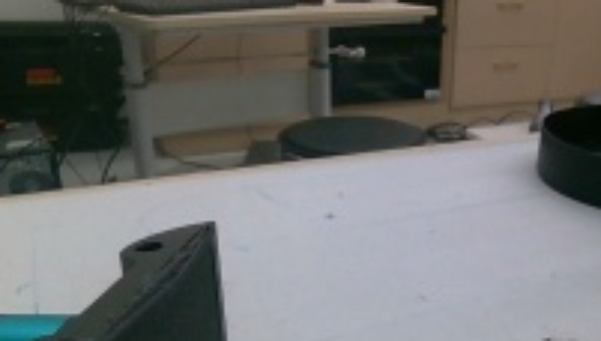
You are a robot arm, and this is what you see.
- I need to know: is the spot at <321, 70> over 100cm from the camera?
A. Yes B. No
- A. Yes
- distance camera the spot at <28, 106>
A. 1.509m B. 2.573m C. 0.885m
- B. 2.573m
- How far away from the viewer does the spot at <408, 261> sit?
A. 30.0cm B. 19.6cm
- A. 30.0cm
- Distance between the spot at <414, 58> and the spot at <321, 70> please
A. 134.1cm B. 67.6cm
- B. 67.6cm
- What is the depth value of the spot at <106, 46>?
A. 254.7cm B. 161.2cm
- A. 254.7cm
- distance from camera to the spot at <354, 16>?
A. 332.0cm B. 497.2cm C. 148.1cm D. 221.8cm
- C. 148.1cm
